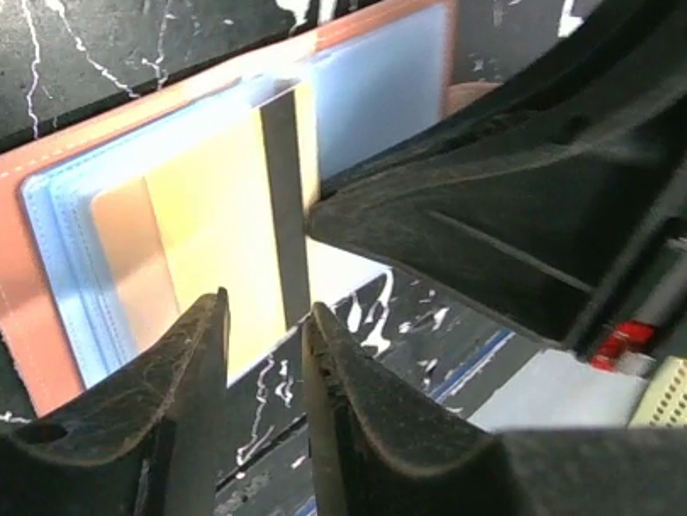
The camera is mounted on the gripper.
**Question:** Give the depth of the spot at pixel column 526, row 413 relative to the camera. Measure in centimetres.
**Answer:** 51.4 cm

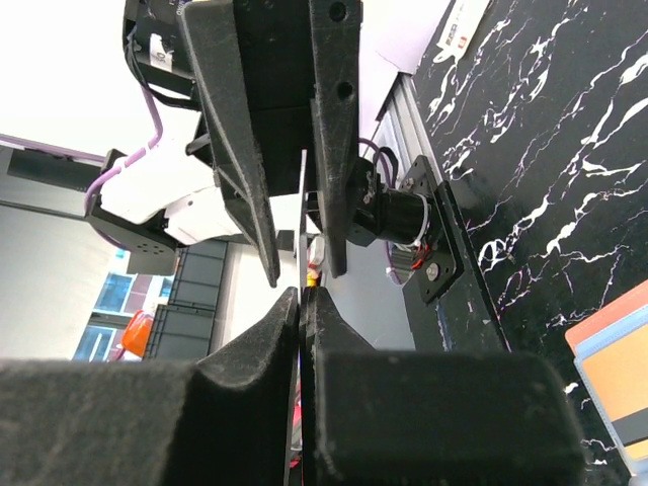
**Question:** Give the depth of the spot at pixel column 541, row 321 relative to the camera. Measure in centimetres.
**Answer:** 28.9 cm

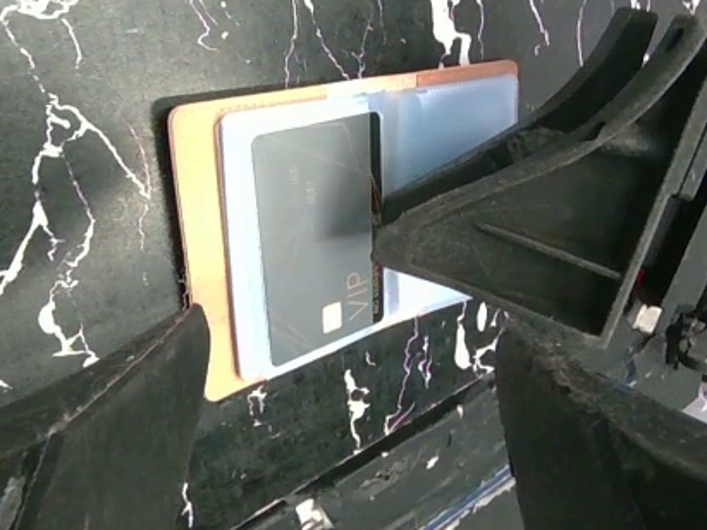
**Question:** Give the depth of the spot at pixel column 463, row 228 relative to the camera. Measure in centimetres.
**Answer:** 22.7 cm

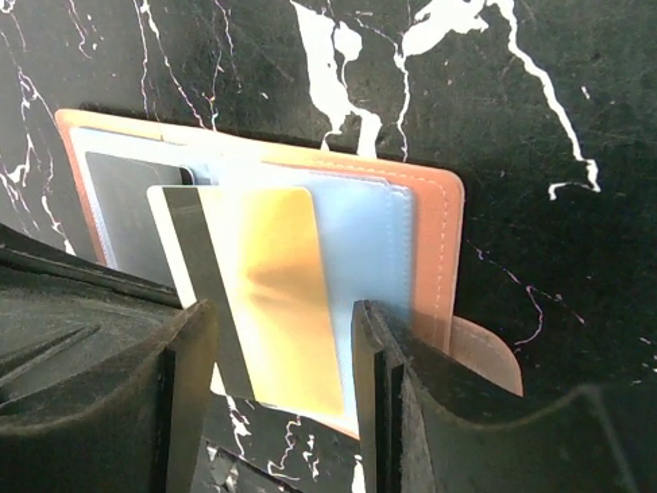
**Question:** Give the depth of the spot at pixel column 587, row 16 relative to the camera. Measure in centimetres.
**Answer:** 9.7 cm

